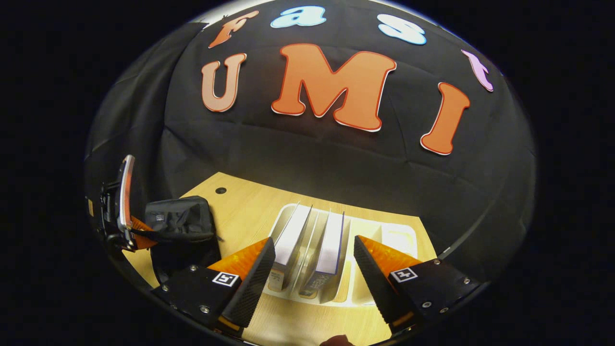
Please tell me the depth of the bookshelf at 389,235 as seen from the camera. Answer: approx. 317 millimeters
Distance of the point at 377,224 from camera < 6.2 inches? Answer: no
